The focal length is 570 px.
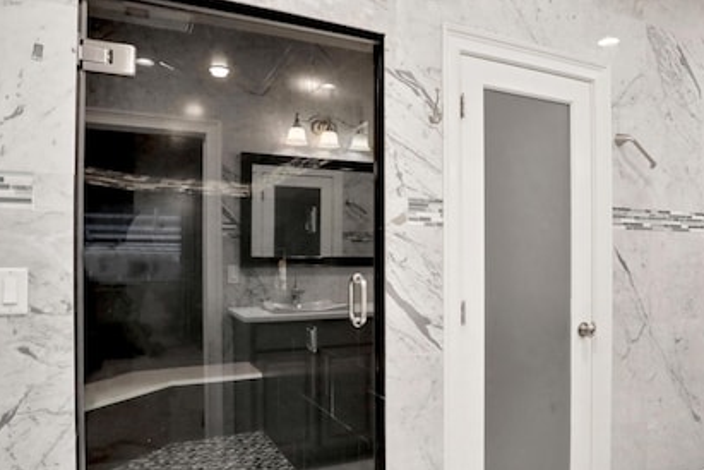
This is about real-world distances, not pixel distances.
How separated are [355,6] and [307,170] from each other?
60cm

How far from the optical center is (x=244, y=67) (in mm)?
1924

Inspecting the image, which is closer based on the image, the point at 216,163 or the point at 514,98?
the point at 216,163

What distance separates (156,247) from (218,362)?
407 millimetres

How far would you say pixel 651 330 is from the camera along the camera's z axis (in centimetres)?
267

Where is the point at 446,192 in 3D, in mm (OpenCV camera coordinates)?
(361, -158, 2157)

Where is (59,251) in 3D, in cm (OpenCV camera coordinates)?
(-78, 5, 165)

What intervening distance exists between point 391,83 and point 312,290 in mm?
792

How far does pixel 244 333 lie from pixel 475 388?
0.94 m

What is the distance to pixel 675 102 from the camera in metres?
2.80

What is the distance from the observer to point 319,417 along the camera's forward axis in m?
2.03

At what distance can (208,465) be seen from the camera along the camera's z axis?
73.9 inches

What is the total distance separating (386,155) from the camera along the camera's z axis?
81.2 inches

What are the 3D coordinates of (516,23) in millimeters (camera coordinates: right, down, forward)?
(682, -871, 2337)

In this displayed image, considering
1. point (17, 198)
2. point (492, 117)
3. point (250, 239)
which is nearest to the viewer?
point (17, 198)

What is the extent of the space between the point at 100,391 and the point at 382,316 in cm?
91

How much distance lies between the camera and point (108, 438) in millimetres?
1751

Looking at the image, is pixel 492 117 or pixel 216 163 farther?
pixel 492 117

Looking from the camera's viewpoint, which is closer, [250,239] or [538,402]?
[250,239]

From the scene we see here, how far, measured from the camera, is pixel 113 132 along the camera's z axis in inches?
69.4

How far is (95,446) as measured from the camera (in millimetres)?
1728

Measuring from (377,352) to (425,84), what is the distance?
39.3 inches

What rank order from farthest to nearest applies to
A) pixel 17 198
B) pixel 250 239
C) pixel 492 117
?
pixel 492 117
pixel 250 239
pixel 17 198
